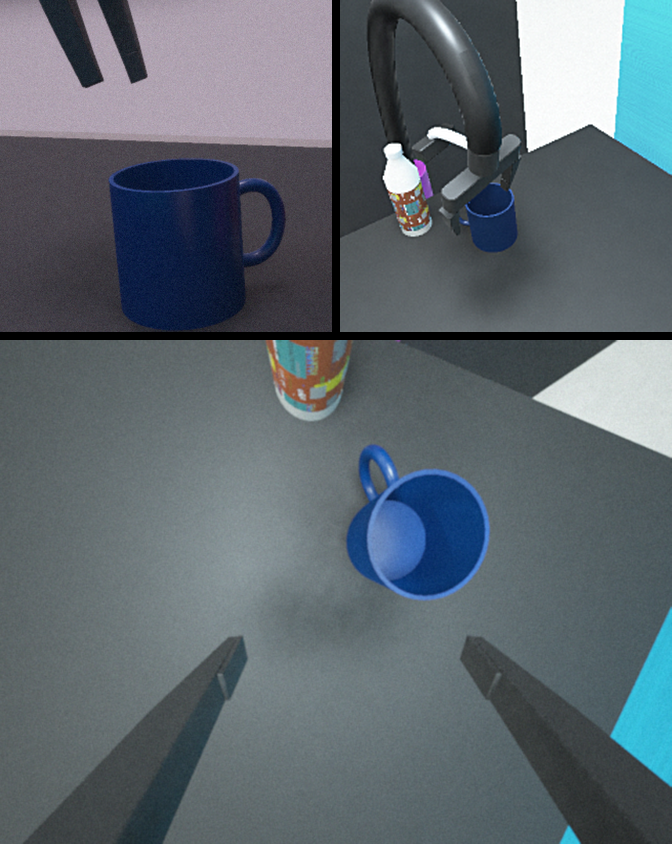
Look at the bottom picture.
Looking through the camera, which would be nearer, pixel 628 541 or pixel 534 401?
pixel 534 401

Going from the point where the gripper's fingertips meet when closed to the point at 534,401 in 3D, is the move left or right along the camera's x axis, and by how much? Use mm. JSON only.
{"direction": "right", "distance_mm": 200}

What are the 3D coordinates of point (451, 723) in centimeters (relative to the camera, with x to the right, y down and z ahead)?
(15.0, 17.1, 31.5)

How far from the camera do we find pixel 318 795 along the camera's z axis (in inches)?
12.24

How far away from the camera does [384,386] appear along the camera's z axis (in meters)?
0.238

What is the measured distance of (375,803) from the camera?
1.060 ft

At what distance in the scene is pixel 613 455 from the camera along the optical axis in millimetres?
277

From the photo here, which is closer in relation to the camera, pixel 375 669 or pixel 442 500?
pixel 442 500

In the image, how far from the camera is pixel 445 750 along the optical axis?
321mm

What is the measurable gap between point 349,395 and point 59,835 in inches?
12.32

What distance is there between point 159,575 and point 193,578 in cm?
3.3

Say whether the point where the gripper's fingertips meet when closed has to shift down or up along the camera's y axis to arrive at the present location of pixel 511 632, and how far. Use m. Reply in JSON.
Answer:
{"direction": "down", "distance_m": 0.023}

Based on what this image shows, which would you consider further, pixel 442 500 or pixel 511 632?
pixel 511 632

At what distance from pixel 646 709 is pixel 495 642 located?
0.332 meters

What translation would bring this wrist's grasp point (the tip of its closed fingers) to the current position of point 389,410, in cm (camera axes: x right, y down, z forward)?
(4.5, -20.8, 12.5)

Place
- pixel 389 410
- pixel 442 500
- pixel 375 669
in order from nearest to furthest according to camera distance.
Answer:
pixel 442 500
pixel 389 410
pixel 375 669

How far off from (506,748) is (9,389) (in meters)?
0.651

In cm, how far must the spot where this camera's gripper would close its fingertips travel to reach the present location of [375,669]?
18.8

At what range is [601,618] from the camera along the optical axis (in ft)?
1.028

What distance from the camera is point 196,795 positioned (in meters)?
0.292

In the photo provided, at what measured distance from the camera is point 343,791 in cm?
31.4

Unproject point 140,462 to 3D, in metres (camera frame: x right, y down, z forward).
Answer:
(-0.181, -0.121, 0.226)

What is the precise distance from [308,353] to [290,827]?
486mm

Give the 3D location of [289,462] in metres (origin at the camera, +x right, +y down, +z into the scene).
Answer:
(-0.045, -0.128, 0.240)

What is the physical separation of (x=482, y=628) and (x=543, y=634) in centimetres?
8.6

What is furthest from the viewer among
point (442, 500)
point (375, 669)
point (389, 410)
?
point (375, 669)

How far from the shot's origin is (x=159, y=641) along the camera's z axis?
256 mm
